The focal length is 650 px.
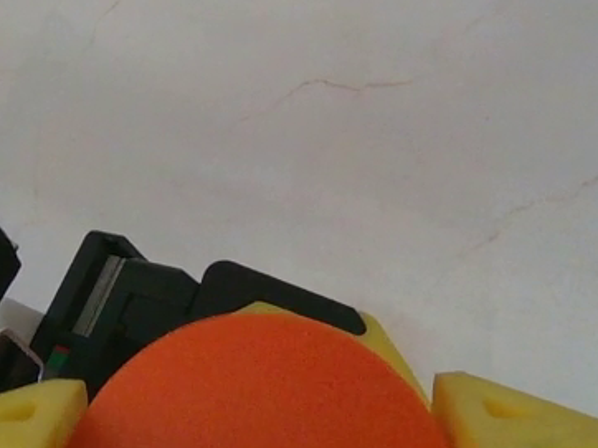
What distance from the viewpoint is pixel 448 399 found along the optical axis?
8.6 centimetres

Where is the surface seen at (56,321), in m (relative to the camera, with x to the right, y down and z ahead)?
(-0.059, 0.024, 0.155)

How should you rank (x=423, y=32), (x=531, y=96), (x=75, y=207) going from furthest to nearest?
(x=75, y=207) → (x=423, y=32) → (x=531, y=96)

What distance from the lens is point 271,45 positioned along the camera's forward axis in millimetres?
448

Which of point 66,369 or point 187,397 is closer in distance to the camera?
point 187,397

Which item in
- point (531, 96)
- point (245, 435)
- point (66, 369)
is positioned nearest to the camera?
point (245, 435)

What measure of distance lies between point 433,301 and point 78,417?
29.8cm

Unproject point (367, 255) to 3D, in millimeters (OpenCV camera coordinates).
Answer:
(39, 18, 382)

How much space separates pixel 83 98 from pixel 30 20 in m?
0.128

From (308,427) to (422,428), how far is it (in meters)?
0.013

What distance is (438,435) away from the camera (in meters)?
0.077

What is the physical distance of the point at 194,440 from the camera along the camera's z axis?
0.076 metres

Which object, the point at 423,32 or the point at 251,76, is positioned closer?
the point at 423,32

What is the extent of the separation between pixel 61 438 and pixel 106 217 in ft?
1.393

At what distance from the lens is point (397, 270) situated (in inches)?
14.67

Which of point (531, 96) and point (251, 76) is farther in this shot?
point (251, 76)

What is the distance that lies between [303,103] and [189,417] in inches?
14.29

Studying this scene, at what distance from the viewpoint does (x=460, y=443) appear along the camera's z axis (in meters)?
0.077

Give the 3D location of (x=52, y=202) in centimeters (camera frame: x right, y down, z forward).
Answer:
(-20.0, -1.7, 51.1)

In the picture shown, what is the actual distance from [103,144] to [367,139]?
22.1 centimetres

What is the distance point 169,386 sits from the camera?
0.259 ft

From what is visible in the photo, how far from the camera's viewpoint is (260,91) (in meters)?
0.443

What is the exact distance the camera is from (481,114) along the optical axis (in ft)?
1.215
